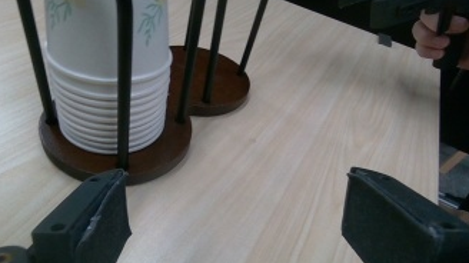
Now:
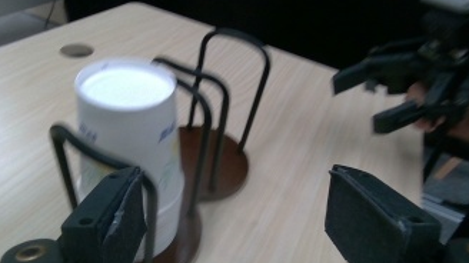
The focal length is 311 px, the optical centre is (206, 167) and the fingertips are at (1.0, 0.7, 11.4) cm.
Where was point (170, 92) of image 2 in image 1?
out of view
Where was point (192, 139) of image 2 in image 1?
[186, 57]
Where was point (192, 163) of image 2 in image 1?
[179, 75]
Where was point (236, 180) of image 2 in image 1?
[234, 97]
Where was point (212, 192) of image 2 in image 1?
[206, 103]
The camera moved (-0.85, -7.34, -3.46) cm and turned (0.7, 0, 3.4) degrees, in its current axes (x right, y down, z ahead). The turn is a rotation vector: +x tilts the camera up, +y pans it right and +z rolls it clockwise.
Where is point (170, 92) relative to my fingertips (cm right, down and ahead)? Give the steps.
Match in image 1: out of view, so can't triangulate
Depth ≈ 16.7 cm
Right of the camera = (x − centre x) × depth ÷ focal length = (170 − 206) × 16.7 ÷ 311 = -1.9 cm
Down from the camera = (y − centre y) × depth ÷ focal length = (92 − 167) × 16.7 ÷ 311 = -4.0 cm
From the fingertips = (right, down, depth) − fingertips = (-1.9, -4.0, 16.7) − (1.0, 0.7, 11.4) = (-2.9, -4.7, 5.3) cm
Between the fingers? no
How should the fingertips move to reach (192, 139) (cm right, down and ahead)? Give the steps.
Match in image 1: (186, 57)
Lens distortion: small
With the camera's turn undone = (186, 57) rotated by (-0.7, 0, -3.4) degrees = (180, 63)
Disparity in y = 63 − 139 = -76 px
Pixels from centre = 63 − 167 = -104 px
Depth = (focal length × move down − pixels from centre × move ahead) ÷ disparity = (311 × (-7.34) − (-104) × (-3.46)) ÷ (-76) = (-2282.74 − 359.84) ÷ (-76) = -2642.58 ÷ (-76) = 34.8 cm
Right of the camera = (x − centre x) × depth ÷ focal length = (192 − 206) × 34.8 ÷ 311 = -1.6 cm
Down from the camera = (y − centre y) × depth ÷ focal length = (139 − 167) × 34.8 ÷ 311 = -3.1 cm
From the fingertips = (right, down, depth) − fingertips = (-1.6, -3.1, 34.8) − (1.0, 0.7, 11.4) = (-2.6, -3.8, 23.4) cm
Between the fingers? no
